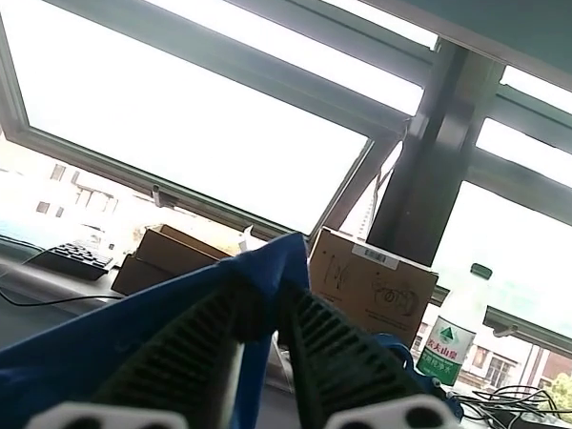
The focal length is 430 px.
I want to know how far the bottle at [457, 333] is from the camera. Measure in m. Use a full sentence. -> The camera sees the bottle at [457, 333] at a depth of 0.689 m.
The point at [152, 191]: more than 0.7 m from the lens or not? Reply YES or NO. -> YES
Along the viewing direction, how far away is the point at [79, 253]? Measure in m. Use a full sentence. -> The point at [79, 253] has a depth from the camera of 0.631 m.
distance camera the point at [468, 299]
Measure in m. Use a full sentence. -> From where the picture was taken, the point at [468, 299] is about 0.707 m away.
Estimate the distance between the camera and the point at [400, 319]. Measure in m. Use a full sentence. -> Seen from the camera, the point at [400, 319] lies at a depth of 0.677 m.
